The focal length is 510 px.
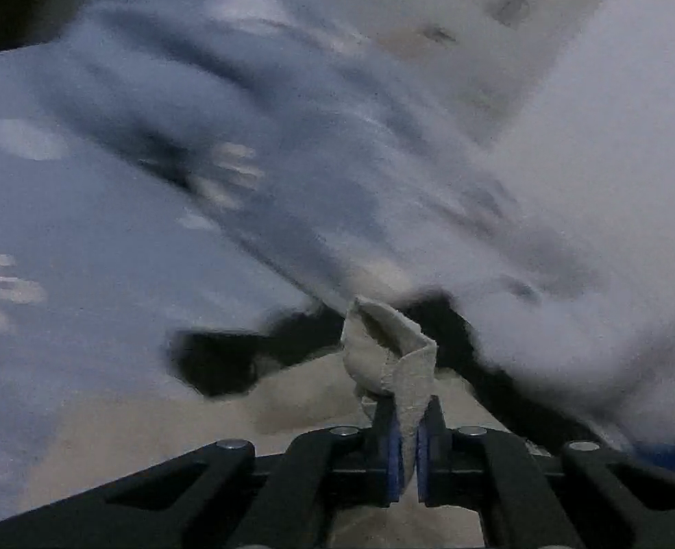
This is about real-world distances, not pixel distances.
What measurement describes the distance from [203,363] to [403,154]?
0.497m

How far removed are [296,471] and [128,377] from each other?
0.992 ft

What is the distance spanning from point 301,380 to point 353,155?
1.069ft

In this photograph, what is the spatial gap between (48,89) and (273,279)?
1.354 ft

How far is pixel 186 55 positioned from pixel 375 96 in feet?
1.011

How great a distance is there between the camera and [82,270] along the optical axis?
40.3 cm

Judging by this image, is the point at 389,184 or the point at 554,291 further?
the point at 554,291

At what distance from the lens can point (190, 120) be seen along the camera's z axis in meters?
0.577

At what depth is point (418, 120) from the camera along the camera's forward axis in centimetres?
79.2

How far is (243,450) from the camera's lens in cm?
9.5

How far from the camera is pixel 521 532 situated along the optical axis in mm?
62

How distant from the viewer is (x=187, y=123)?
0.578m

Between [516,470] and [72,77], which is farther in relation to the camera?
[72,77]

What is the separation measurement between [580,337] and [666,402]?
0.378m

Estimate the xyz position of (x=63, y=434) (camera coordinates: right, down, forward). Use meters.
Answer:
(-0.172, 0.096, 0.273)

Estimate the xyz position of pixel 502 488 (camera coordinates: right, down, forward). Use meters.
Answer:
(0.026, 0.035, 0.075)

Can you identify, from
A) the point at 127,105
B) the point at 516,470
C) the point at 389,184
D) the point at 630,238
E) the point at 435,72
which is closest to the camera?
the point at 516,470

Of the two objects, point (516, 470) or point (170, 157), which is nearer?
point (516, 470)

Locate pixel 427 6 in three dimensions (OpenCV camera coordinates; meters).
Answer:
(0.182, -0.594, 1.011)

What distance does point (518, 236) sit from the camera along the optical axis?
88.4 centimetres

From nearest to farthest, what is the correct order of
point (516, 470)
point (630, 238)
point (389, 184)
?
1. point (516, 470)
2. point (389, 184)
3. point (630, 238)

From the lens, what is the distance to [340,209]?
614 mm

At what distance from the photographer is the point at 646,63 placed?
3.510 feet
